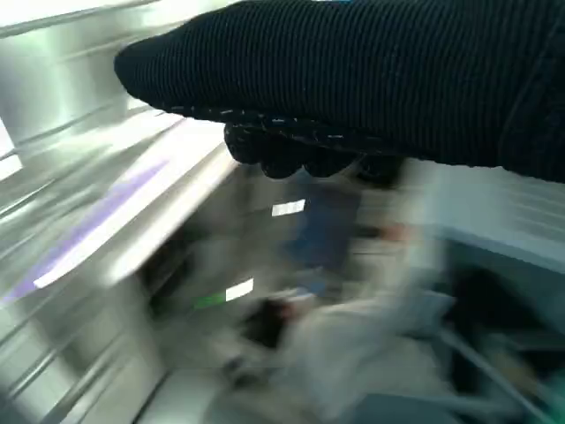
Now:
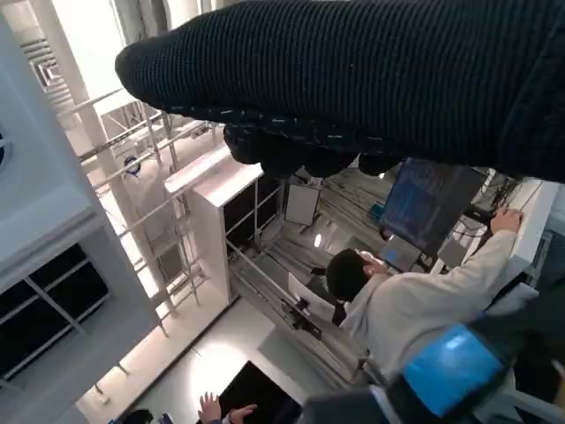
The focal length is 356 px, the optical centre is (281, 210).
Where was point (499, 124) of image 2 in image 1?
on the gripper
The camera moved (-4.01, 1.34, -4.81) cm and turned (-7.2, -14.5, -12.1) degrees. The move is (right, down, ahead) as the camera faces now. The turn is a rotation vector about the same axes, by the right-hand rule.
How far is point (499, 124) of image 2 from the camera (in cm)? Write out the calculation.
Match in image 1: it moves with the camera, so can't triangulate
Depth: about 5.8 cm
